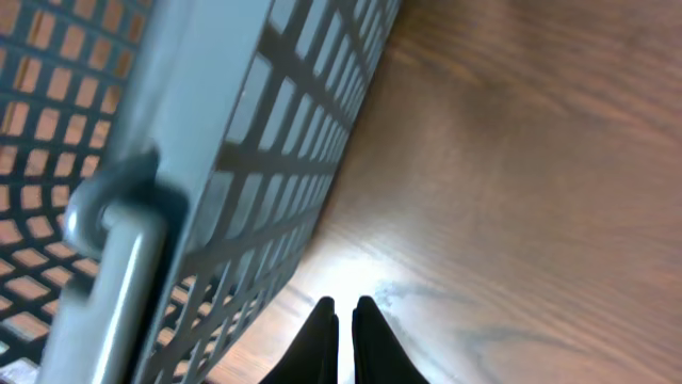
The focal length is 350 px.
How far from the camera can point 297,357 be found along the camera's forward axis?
62 millimetres

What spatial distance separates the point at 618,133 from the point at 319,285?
0.970ft

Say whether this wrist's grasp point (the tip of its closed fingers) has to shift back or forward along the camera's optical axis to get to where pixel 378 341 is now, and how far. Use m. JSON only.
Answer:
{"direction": "back", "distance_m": 0.028}

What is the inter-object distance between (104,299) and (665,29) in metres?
0.403

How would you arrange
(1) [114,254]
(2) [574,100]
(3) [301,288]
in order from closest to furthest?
(1) [114,254] → (2) [574,100] → (3) [301,288]

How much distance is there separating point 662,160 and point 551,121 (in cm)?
8.9

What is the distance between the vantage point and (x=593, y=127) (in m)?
0.289

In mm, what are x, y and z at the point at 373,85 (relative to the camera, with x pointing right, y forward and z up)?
(28, 328, 102)

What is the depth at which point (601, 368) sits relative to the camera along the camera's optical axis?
0.289 meters

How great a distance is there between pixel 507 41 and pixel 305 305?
31.1cm

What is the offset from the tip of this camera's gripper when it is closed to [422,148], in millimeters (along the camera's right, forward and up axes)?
(74, 225, 75)

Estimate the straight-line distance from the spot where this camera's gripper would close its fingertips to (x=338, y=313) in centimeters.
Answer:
25.8

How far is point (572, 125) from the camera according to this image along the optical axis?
293 mm

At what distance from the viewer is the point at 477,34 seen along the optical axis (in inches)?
12.17

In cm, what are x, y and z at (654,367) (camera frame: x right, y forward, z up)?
(25.3, 28.0, -14.2)

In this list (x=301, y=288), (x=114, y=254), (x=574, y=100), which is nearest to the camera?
(x=114, y=254)

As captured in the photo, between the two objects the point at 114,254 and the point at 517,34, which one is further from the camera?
the point at 517,34

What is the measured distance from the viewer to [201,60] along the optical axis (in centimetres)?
9.0

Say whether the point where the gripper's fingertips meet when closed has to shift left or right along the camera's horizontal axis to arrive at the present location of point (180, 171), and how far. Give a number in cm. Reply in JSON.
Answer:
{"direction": "left", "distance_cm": 4.3}

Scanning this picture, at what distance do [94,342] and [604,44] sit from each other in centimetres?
38.1

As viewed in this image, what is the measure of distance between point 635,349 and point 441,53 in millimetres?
300

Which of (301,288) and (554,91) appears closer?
(554,91)

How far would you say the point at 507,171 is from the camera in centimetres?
30.4

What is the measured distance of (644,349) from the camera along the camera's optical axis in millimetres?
281

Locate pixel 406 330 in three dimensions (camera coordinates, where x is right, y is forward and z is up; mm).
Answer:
(59, 325, -129)

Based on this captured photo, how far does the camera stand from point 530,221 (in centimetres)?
30.1

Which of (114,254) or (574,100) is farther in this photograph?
(574,100)
